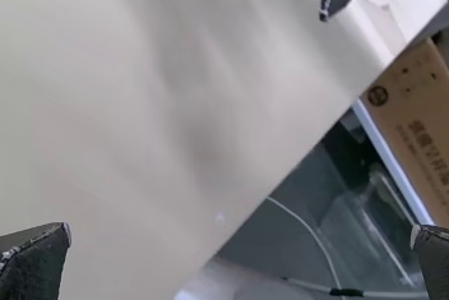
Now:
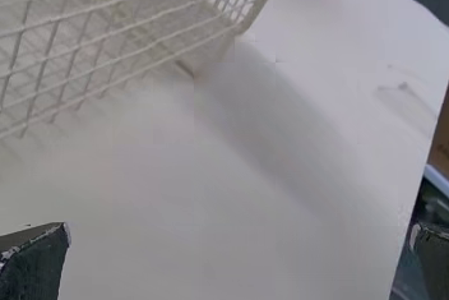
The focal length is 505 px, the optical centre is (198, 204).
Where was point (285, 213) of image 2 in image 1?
[257, 38]
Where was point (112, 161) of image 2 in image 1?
out of view
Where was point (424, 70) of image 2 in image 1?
[407, 7]
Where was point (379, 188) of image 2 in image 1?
[339, 65]
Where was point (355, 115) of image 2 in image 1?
hidden
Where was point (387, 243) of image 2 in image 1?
[332, 102]
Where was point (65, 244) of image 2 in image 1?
on the gripper
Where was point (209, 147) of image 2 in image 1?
out of view
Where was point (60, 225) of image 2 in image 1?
on the gripper
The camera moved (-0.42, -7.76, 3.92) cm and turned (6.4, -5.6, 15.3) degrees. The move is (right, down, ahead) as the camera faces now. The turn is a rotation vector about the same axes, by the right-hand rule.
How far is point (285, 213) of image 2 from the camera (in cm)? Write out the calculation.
In image 1: (257, 38)
Lens distortion: small
Without the rotation = (257, 38) rotated by (-6.4, 5.6, -15.3) degrees = (267, 81)
Parallax in y = 81 - 213 = -132 px
Pixels from centre = 81 - 204 = -123 px
Depth = (focal length * move down - pixels from centre * move ahead) / parallax = (505 * (-7.76) - (-123) * 3.92) / (-132) = (-3918.8 - (-482.16)) / (-132) = -3436.64 / (-132) = 26.0 cm
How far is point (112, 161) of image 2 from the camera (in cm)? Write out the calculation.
In image 1: out of view, so can't triangulate
Estimated depth ≈ 21.9 cm
